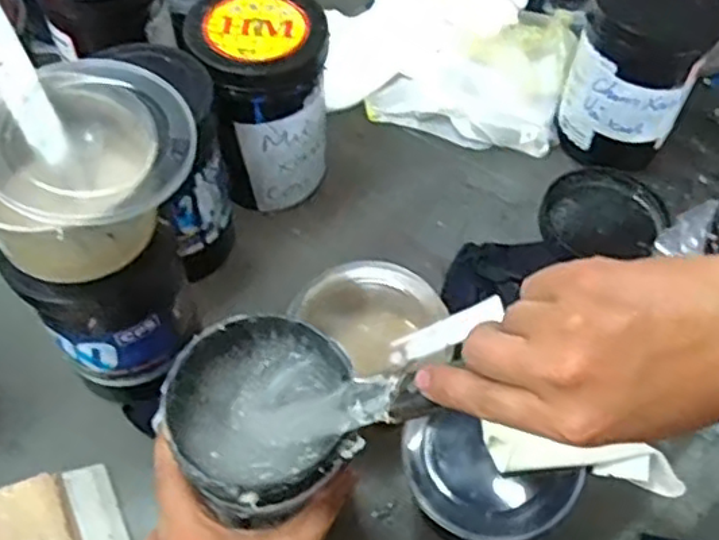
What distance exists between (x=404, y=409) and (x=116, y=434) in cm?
28.9

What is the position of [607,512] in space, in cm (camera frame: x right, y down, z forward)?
(18.2, 17.7, 54.7)

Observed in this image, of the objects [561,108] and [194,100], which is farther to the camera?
[561,108]

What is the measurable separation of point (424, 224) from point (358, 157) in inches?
4.26

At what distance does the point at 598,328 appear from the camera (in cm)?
28.8

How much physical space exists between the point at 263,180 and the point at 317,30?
0.457 feet

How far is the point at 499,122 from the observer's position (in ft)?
2.46

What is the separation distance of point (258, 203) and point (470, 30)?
12.01 inches

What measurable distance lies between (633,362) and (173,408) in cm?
25.6

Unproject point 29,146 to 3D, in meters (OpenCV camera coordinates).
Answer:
(-0.200, -0.074, 0.459)

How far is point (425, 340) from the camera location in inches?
22.04

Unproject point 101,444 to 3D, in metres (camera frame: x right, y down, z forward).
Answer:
(-0.195, 0.132, 0.568)

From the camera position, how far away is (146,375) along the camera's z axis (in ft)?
1.81

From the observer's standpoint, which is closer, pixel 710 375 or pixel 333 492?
pixel 710 375

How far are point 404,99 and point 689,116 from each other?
0.29m

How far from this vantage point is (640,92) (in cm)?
65.7

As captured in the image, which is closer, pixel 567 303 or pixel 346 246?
pixel 567 303

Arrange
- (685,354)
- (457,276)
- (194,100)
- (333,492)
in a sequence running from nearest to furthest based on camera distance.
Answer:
(685,354)
(333,492)
(194,100)
(457,276)

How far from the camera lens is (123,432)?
1.873 feet

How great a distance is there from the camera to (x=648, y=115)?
673mm

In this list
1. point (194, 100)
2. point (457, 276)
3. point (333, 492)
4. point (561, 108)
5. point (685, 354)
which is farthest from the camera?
point (561, 108)

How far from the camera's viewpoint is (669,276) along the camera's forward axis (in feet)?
0.96

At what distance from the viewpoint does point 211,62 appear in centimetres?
57.7
